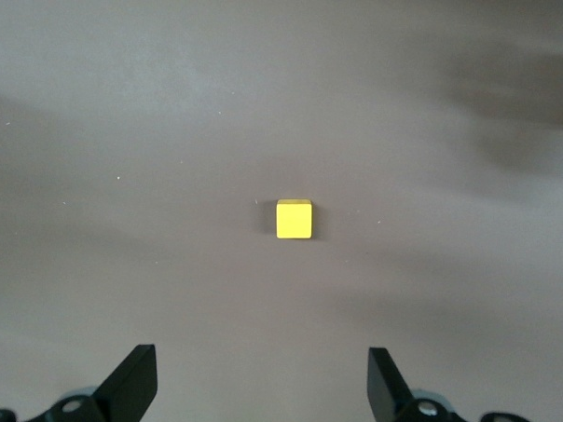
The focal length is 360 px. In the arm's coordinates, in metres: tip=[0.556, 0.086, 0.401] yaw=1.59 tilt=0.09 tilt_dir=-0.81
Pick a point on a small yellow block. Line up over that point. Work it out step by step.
Small yellow block: at (294, 219)
Spot straight below the gripper: (295, 222)
Error right in the image ≈ -0.003 m
Error up in the image ≈ 0.005 m
Image right, in the arm's axes = (cos(yaw), sin(yaw)) = (cos(1.59), sin(1.59)) = (-0.019, 1.000)
Image up, in the arm's axes = (-sin(yaw), cos(yaw)) = (-1.000, -0.019)
Move = error right × image right + error up × image up = -0.003 × (-0.019, 1.000) + 0.005 × (-1.000, -0.019) = (-0.005, -0.003) m
New position = tip + move = (0.556, 0.086) + (-0.005, -0.003) = (0.551, 0.083) m
Distance to move = √((-0.005)² + (-0.003)²) = 0.006 m
Lined up to begin with (within 0.02 m)? 0.006 < 0.02, so yes
